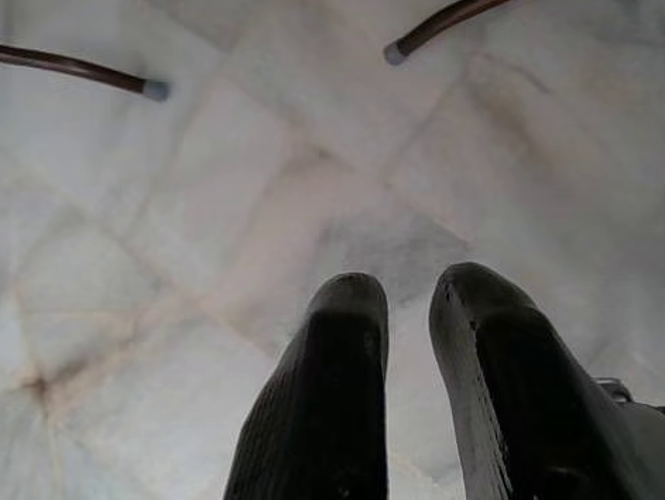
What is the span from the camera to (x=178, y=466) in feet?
2.422

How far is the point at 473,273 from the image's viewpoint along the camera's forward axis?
106 millimetres

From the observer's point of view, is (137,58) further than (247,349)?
Yes

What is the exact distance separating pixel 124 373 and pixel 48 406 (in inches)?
4.98

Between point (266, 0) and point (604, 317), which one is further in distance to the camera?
point (266, 0)

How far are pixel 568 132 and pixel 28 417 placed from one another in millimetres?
803

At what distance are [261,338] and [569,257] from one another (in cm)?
38.4

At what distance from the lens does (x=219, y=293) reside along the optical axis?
29.63 inches

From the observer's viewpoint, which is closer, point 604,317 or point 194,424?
point 604,317

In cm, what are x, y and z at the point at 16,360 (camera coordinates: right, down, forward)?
(-44.3, 15.6, 83.1)

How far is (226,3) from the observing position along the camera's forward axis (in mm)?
835

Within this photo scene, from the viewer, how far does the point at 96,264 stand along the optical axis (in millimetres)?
816

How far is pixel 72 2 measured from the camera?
0.889m

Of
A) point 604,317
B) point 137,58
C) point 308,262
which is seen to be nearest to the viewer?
point 604,317

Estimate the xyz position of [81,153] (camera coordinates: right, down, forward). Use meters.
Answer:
(-0.362, -0.139, 0.852)

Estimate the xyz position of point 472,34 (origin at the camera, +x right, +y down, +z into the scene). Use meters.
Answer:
(0.177, -0.271, 0.714)

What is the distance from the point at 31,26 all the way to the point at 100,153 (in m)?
0.245

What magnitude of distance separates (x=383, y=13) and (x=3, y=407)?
2.472 ft

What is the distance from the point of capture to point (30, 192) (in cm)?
86.5

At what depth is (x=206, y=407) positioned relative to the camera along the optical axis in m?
0.737

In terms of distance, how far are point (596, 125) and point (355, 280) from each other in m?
0.658

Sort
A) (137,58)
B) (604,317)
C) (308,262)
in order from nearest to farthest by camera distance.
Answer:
(604,317), (308,262), (137,58)

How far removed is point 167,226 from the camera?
79.1 centimetres
